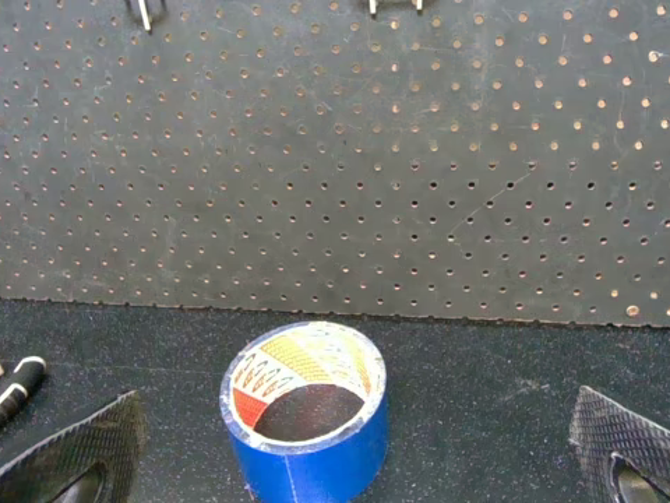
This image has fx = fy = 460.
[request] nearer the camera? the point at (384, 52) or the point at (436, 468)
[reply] the point at (436, 468)
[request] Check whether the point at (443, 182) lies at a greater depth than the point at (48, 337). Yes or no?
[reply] no
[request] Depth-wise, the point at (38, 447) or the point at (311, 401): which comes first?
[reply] the point at (38, 447)
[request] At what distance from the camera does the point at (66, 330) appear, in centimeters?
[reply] approximately 38.2 centimeters
